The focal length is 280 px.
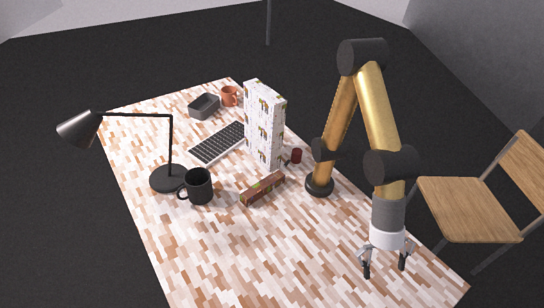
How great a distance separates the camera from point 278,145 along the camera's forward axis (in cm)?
102.5

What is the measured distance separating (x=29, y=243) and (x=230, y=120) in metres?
1.589

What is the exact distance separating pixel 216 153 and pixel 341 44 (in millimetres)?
664

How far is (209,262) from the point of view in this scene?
0.823 metres

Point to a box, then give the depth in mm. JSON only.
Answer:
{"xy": [263, 123], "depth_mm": 973}

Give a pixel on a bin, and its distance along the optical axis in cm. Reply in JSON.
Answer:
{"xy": [202, 105], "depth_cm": 139.3}

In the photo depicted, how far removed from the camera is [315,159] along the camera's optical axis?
3.012ft

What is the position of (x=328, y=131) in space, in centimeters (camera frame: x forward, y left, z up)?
(83.0, -16.8, 6.6)

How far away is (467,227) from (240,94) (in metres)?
1.397

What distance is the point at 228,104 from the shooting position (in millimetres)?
1389

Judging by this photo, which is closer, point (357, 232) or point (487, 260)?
point (357, 232)

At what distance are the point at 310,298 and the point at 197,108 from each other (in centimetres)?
98.9

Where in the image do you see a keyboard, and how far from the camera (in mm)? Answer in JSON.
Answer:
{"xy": [217, 144], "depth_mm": 1170}

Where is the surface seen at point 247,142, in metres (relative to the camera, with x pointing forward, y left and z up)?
(1.137, 0.098, 0.048)

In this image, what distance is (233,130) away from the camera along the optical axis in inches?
48.90

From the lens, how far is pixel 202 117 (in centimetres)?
129.5

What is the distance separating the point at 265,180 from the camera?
39.67 inches

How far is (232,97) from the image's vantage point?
4.481ft

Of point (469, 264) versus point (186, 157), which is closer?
point (186, 157)

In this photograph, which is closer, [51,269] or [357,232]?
[357,232]

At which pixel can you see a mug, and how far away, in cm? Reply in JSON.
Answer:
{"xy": [197, 192], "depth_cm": 91.9}
